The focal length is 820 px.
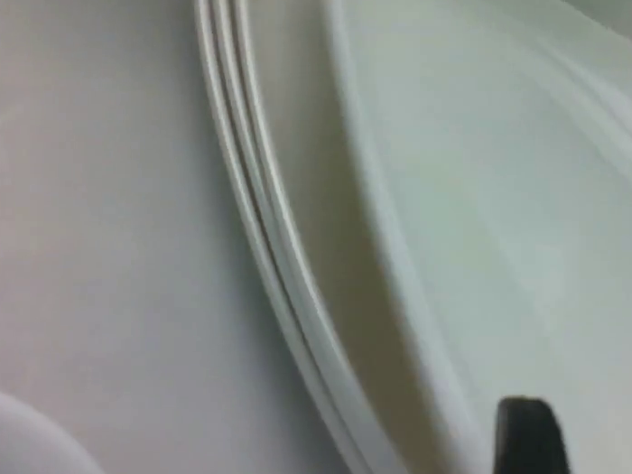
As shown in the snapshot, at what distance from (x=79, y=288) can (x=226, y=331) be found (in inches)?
1.47

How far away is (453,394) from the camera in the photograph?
0.679ft

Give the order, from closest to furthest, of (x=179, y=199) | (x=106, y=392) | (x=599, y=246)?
(x=106, y=392)
(x=179, y=199)
(x=599, y=246)

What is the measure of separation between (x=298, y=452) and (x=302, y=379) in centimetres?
2.0

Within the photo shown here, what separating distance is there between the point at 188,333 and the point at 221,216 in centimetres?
3.9

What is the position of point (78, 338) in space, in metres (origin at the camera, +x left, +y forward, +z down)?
(0.054, 0.197, 0.023)

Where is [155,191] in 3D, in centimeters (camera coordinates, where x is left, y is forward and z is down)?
(4.3, 22.9, -1.2)

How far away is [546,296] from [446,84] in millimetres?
82

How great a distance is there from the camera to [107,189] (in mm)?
222

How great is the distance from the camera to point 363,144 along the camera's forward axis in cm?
24.0

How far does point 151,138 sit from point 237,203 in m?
0.030

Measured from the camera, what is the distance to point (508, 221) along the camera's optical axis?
0.861 feet

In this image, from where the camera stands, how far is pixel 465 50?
0.295 m

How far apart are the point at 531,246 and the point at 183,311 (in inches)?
4.54

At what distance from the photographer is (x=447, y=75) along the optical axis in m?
0.282

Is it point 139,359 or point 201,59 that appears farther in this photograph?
point 201,59

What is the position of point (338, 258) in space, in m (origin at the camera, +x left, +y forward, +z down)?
(-0.006, 0.212, 0.006)

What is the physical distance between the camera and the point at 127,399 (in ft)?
0.639

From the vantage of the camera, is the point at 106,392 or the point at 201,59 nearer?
the point at 106,392

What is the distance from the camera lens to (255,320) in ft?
0.729

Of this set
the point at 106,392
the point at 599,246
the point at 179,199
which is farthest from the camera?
the point at 599,246

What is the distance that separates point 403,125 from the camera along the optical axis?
255mm

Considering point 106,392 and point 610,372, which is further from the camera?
point 610,372
